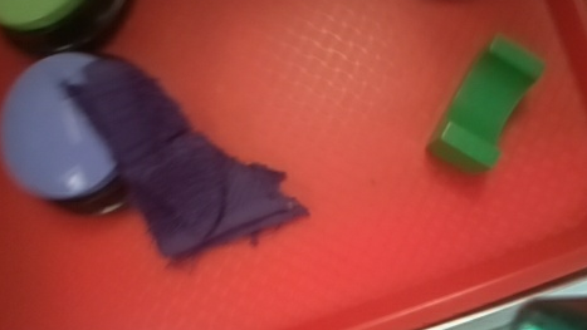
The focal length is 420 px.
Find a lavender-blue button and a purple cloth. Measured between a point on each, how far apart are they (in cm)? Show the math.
Lavender-blue button: pixel (54, 154), depth ≈ 18.7 cm
Purple cloth: pixel (200, 198), depth ≈ 20.1 cm
Difference across the image ≈ 6.9 cm
Depth difference = 20.1 - 18.7 = 1.4 cm
Total distance = sqrt(difference across the image^2 + depth difference^2) = sqrt(6.9^2 + 1.4^2) = 7.0 cm
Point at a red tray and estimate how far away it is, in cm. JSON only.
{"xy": [319, 68], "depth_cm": 22.5}
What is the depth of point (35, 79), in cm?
18.5
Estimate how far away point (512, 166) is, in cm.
22.5
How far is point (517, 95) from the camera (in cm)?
21.1
